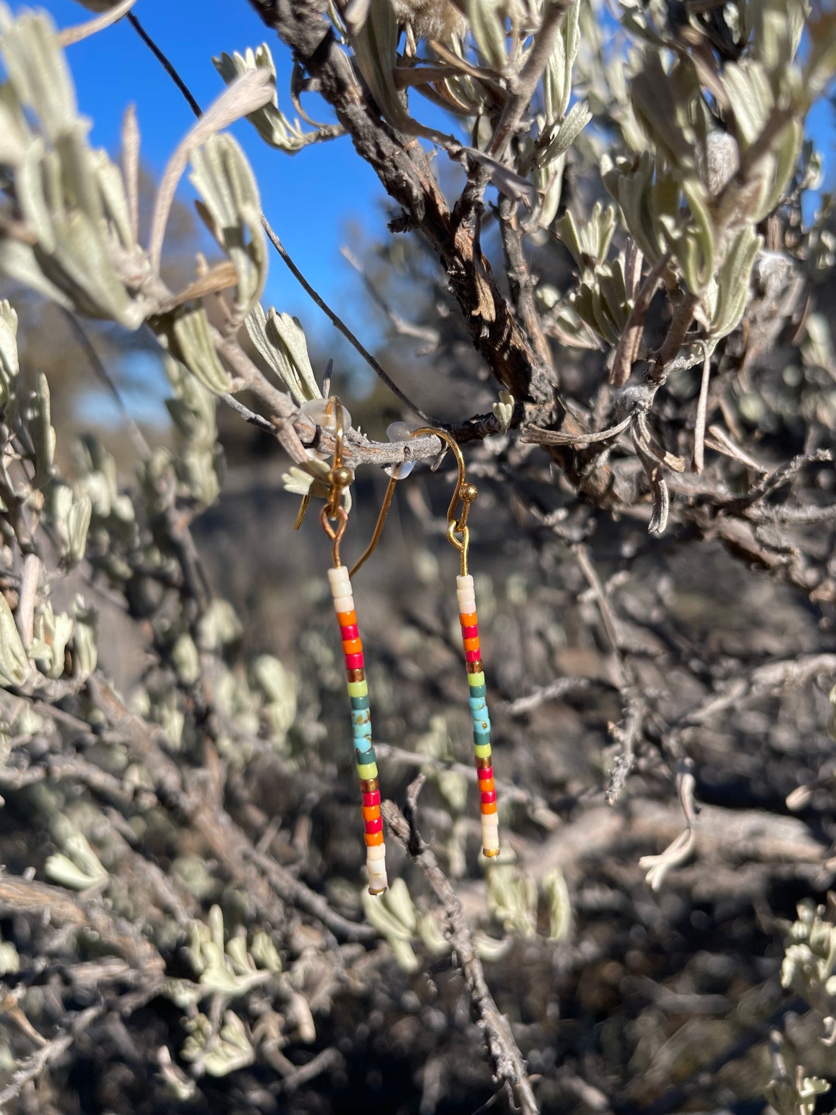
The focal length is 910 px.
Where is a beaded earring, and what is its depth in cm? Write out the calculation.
Pixel: (353, 666)
Opposite edges: (330, 401), (380, 893)
Size in pixels = √((380 - 330)² + (893 - 401)²) = 495 px
Actual size ≈ 5.1 cm
Distance = focal length × actual size / size in pixels = 910 × 5.1 / 495 = 9.4 cm
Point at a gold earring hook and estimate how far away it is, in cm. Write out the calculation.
Pixel: (337, 488)
Opposite edges: (334, 567), (337, 398)
Size in pixels = √((337 - 334)² + (567 - 398)²) = 169 px
Actual size ≈ 1.6 cm
Distance = focal length × actual size / size in pixels = 910 × 1.6 / 169 = 8.6 cm
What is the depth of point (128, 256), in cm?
5.9
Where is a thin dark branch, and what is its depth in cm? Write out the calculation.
Pixel: (277, 243)
Opposite edges: (127, 15), (428, 424)
Size in pixels = √((428 - 127)² + (424 - 15)²) = 508 px
Actual size ≈ 4.7 cm
Distance = focal length × actual size / size in pixels = 910 × 4.7 / 508 = 8.4 cm
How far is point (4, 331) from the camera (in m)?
0.099
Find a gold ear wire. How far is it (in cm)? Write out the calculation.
Pixel: (457, 496)
Opposite edges: (445, 430), (466, 576)
Size in pixels = √((466 - 445)² + (576 - 430)²) = 148 px
Actual size ≈ 1.6 cm
Distance = focal length × actual size / size in pixels = 910 × 1.6 / 148 = 9.8 cm
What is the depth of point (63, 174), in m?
0.054
